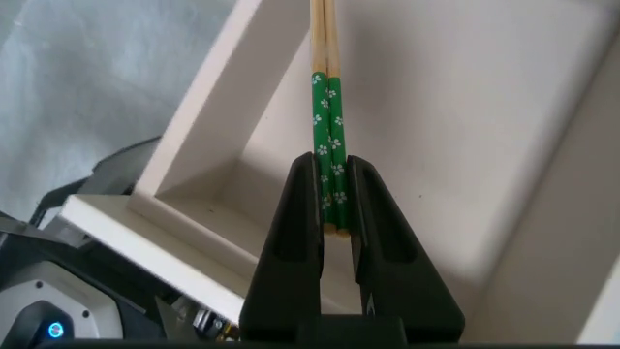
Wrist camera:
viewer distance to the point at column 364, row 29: 39 cm
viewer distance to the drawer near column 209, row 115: 27 cm
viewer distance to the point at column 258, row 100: 35 cm
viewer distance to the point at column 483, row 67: 37 cm
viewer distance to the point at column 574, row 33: 36 cm
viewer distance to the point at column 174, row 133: 26 cm
